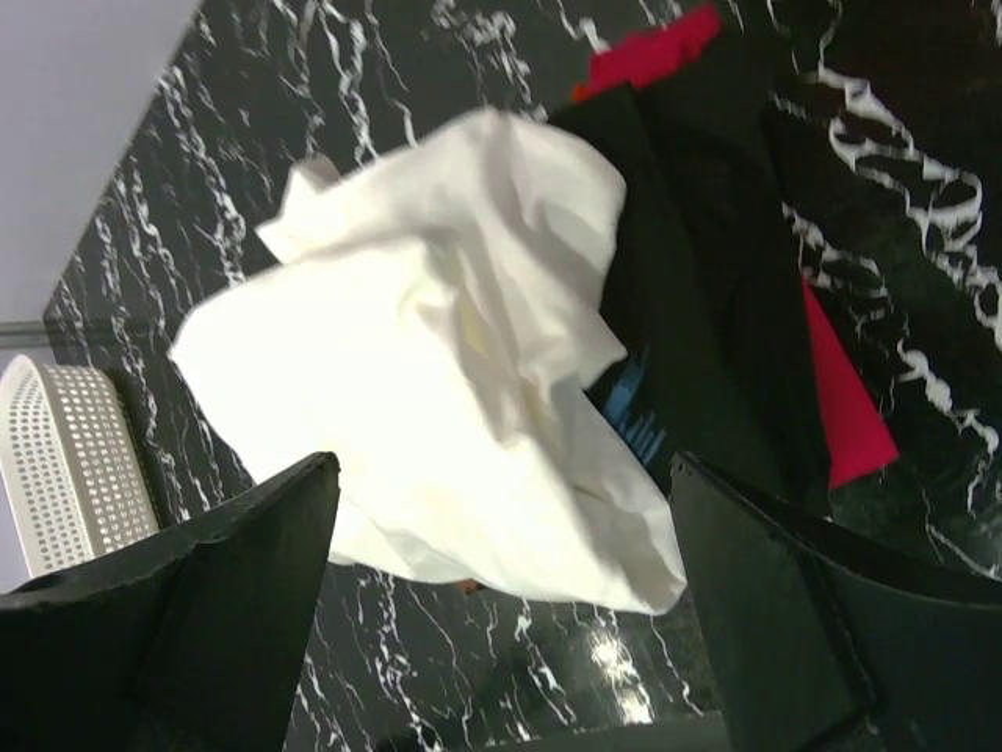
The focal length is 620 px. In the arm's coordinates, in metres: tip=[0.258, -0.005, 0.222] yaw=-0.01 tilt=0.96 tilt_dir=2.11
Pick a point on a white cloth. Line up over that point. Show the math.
White cloth: at (423, 340)
Going straight down, the gripper lands at: (681, 407)
Offset right in the image ≈ -0.067 m
Offset up in the image ≈ 0.027 m
Image right, in the arm's axes = (cos(yaw), sin(yaw)) = (cos(-0.01), sin(-0.01)) = (1.000, -0.010)
Image up, in the arm's axes = (-sin(yaw), cos(yaw)) = (0.010, 1.000)
Move = offset right × image right + offset up × image up = -0.067 × (1.000, -0.010) + 0.027 × (0.010, 1.000) = (-0.067, 0.028) m
Target = tip + move = (0.258, -0.005) + (-0.067, 0.028) = (0.191, 0.023) m
Distance to move = √((-0.067)² + 0.028²) = 0.073 m
Lined up already (within 0.02 m)? 0.073 ≥ 0.02, so no
